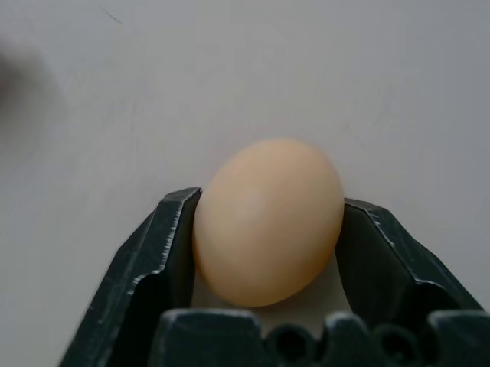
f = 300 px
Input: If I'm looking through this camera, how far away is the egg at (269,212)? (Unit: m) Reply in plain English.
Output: The estimated depth of the egg at (269,212) from the camera is 0.075 metres.
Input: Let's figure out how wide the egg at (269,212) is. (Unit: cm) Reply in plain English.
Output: A gripper closing on the egg at (269,212) needs an opening of about 4.1 centimetres.
